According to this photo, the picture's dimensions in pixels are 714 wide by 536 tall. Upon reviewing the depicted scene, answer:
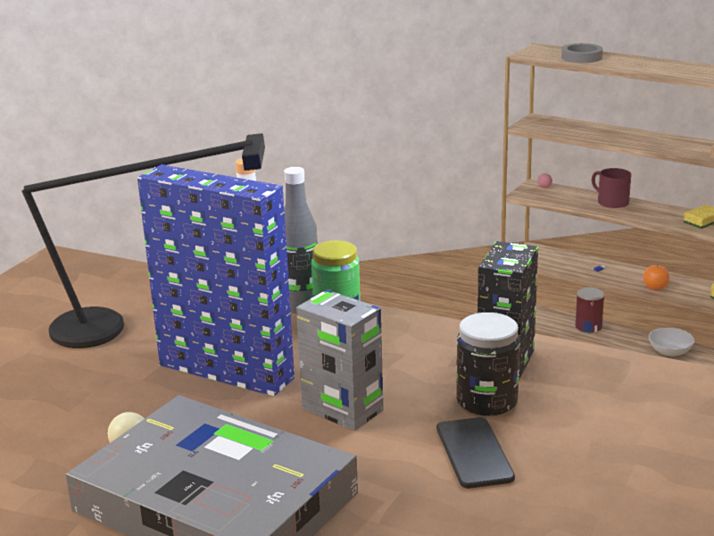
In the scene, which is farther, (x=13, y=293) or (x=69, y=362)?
(x=13, y=293)

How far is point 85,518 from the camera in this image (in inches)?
54.17

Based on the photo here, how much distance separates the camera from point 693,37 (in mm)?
4086

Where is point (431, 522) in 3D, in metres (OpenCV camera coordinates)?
(0.087, 0.296, 1.350)

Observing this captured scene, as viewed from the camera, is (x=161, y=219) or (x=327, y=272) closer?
(x=161, y=219)

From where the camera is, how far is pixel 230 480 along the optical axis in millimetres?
1343

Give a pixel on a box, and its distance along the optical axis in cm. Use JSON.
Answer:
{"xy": [211, 477], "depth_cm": 134.9}

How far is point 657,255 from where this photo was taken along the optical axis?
413.5 centimetres

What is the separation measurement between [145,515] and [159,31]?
260.8cm

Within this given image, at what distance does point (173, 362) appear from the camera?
1682mm

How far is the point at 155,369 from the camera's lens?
1.69 m

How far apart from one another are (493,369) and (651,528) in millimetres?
297

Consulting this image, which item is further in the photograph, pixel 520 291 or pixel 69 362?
pixel 69 362

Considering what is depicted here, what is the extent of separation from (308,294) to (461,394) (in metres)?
0.37

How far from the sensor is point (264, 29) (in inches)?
147.42

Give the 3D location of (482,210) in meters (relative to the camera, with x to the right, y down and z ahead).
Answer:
(0.454, -0.208, 4.188)

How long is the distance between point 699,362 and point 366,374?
176.9cm

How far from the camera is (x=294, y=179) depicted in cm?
175.5
